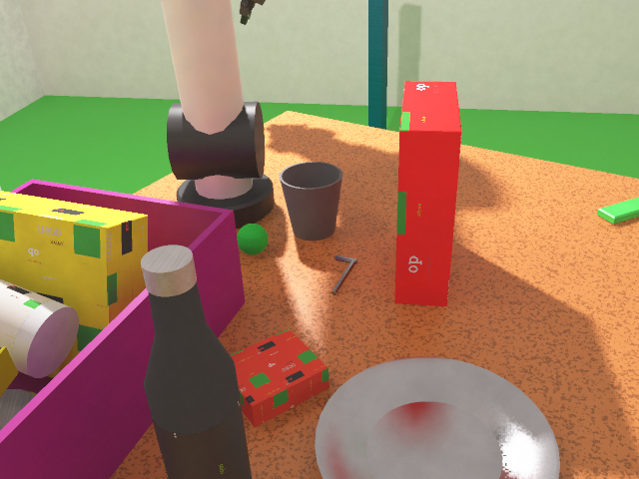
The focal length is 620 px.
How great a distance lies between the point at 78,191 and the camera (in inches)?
27.85

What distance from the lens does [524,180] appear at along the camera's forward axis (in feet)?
3.121

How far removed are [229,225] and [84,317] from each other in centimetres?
16.7

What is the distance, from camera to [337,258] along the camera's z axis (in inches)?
30.61

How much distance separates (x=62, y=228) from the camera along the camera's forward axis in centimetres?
55.0

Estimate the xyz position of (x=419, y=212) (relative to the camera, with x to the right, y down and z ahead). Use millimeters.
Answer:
(103, -28, 635)

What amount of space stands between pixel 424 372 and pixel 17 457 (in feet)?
1.121

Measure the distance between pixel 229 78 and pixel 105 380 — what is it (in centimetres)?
42.2

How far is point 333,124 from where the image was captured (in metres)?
1.180

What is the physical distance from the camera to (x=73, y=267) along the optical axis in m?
0.556

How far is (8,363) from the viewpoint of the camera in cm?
49.2

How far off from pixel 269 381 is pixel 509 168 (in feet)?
1.970

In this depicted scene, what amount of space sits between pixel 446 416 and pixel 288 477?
0.149 meters

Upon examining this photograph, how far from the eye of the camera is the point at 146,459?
53.3cm

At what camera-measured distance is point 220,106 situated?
2.579 feet

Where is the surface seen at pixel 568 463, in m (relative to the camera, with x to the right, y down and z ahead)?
(0.205, 0.185, 0.508)

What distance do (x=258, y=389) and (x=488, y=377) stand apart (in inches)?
8.31

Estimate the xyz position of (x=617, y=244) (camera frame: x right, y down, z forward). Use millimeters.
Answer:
(381, 7, 785)
